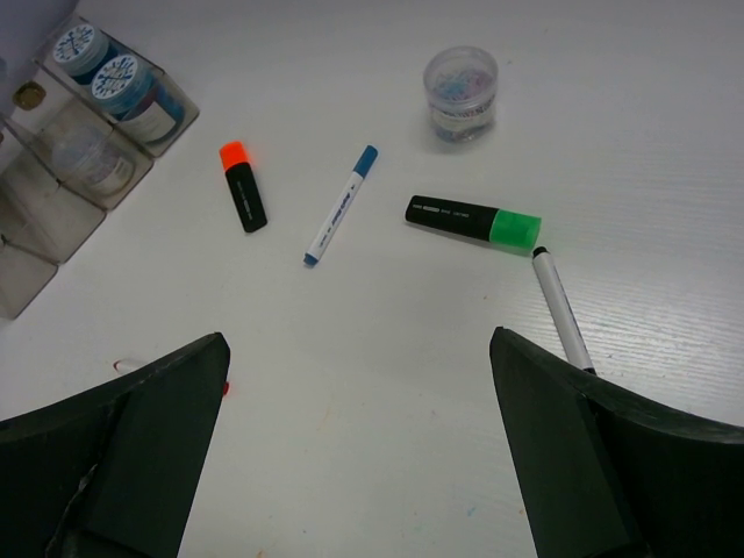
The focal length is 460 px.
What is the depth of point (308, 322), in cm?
37.8
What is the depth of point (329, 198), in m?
0.42
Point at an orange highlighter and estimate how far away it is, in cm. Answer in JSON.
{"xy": [238, 173], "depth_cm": 44.5}
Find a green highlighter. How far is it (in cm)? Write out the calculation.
Pixel: (494, 226)
Opposite edges: (408, 206), (537, 235)
Span in the image = sqrt((537 - 408)**2 + (235 - 206)**2) = 132 px
Real span ~ 10.4 cm
Depth = focal length * real span / span in the image = 460 * 10.4 / 132 = 36.2 cm
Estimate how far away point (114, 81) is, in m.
0.47
